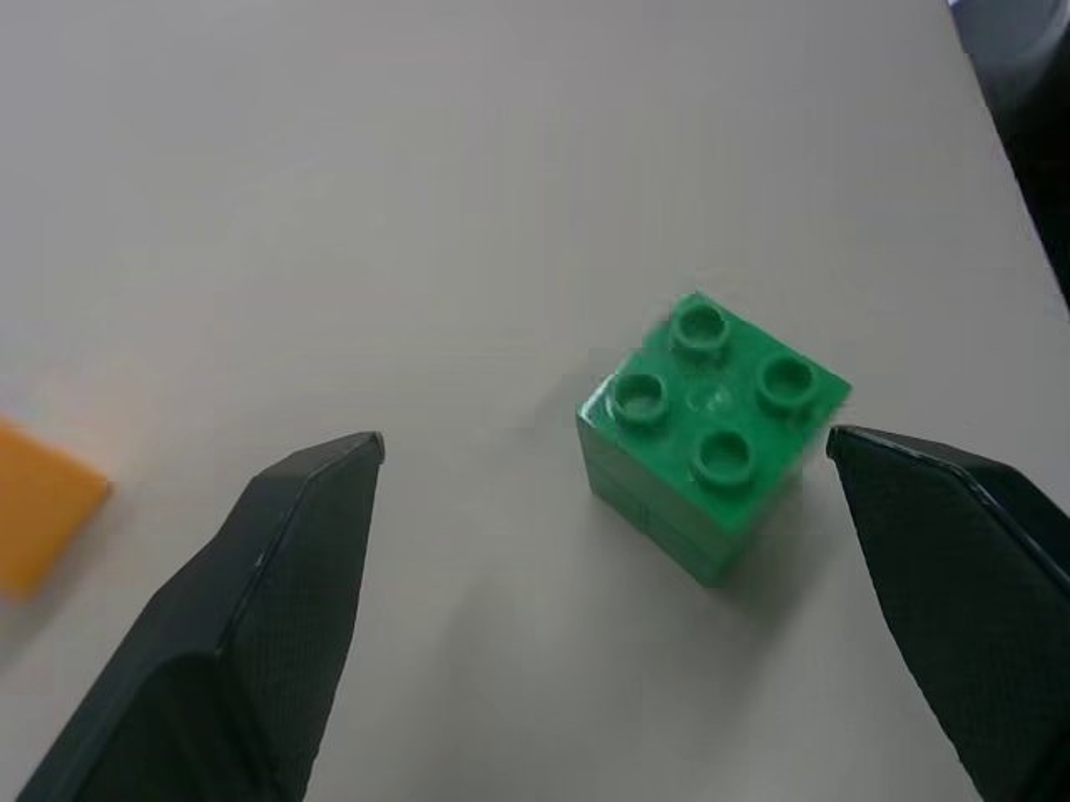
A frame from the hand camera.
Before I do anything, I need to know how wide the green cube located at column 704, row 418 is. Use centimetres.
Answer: 3.1 centimetres.
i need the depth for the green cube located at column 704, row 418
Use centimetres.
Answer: 10.4 centimetres.
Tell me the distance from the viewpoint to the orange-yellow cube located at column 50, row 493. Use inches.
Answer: 5.6 inches.
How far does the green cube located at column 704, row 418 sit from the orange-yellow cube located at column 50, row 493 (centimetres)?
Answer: 13.9 centimetres.
